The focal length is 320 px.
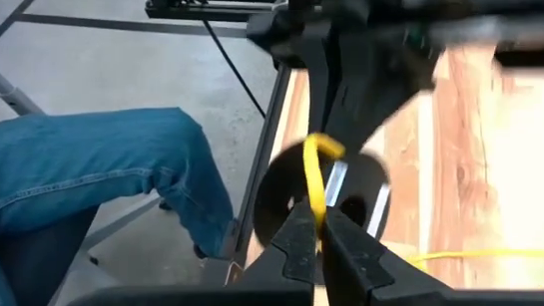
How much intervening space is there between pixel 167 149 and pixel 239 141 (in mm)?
778

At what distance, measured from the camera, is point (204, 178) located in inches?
26.04

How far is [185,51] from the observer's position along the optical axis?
1690 millimetres

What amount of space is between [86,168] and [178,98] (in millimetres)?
978

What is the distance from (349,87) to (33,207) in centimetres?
69.6

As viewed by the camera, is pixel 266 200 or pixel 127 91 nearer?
pixel 266 200

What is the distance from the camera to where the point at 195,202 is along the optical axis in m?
0.680

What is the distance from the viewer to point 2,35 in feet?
6.426

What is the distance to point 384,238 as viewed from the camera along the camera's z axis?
349mm

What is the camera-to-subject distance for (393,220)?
0.358 meters

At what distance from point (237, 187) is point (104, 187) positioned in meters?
0.662

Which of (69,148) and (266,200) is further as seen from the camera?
(69,148)

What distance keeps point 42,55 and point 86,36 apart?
246 mm

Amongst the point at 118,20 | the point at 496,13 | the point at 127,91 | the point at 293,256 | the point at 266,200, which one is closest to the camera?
the point at 293,256

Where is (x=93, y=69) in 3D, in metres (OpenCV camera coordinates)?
(-0.913, -0.428, 1.708)

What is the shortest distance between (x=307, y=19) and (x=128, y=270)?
1160 millimetres

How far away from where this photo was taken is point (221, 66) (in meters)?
1.600

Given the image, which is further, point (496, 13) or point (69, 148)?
point (69, 148)

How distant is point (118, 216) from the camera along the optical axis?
3.598 feet

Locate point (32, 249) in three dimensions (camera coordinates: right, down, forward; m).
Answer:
(-0.491, 0.199, 0.677)

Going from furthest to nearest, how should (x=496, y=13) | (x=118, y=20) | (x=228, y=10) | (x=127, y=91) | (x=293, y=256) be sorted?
(x=118, y=20) > (x=127, y=91) > (x=228, y=10) > (x=496, y=13) > (x=293, y=256)

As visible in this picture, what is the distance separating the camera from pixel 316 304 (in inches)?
12.75

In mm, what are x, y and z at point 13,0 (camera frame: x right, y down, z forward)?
(-1624, -960, 2138)
